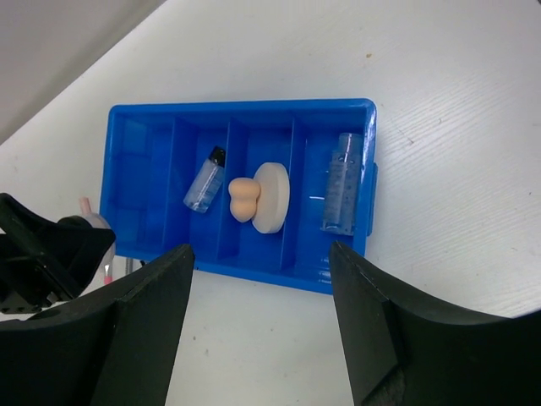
Counting only the direction the gripper points, the beige sponge is ahead of the jaw tips by 19 cm.
